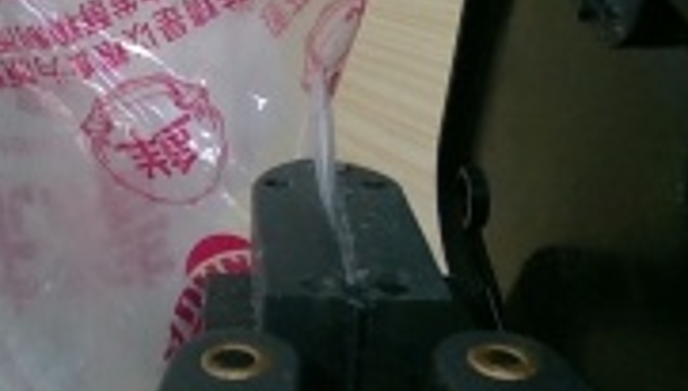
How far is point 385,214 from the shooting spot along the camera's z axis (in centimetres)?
10.3

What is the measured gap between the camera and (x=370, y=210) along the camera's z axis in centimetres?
10.5

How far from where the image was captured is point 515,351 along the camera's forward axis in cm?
7.7

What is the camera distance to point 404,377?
8.3 centimetres

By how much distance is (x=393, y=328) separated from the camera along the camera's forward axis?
83 millimetres

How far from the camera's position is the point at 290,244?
0.302ft

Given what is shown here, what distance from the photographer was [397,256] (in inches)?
3.59

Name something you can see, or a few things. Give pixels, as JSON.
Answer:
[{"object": "bag", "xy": [324, 180]}]
